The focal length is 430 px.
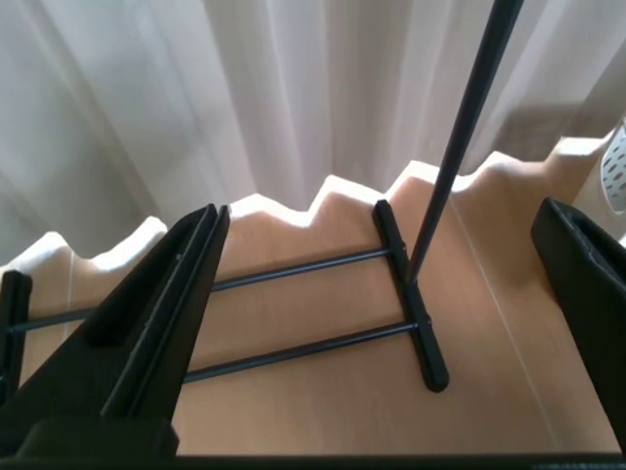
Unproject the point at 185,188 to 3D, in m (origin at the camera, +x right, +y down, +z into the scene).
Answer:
(-0.214, -0.080, 0.753)

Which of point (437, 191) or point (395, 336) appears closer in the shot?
point (437, 191)

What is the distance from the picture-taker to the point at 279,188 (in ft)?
2.88

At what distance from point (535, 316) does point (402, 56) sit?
1.827 feet

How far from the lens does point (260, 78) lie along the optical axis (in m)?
0.64

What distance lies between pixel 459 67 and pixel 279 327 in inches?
22.90

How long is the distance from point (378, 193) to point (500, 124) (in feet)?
0.97

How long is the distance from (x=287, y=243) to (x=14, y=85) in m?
0.52

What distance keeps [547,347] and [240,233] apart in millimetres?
660

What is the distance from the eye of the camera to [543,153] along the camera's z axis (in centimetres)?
96.3

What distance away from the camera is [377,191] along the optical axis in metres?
0.95

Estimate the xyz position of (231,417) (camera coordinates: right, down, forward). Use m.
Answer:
(-0.139, 0.315, 0.757)

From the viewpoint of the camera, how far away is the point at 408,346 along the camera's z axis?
800mm

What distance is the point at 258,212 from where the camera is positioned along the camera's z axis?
38.00 inches

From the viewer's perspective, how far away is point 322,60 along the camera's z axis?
691 millimetres

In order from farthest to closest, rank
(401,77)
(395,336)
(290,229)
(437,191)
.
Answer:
1. (290,229)
2. (395,336)
3. (401,77)
4. (437,191)

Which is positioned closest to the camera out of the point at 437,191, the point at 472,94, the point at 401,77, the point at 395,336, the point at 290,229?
the point at 472,94

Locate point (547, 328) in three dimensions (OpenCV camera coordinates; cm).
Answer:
(45.8, 18.2, 80.2)

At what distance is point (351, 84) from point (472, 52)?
0.21 meters

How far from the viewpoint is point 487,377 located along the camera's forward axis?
763mm

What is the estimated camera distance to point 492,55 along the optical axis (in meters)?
0.37

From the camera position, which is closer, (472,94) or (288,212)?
(472,94)

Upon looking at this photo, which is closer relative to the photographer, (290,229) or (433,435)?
(433,435)
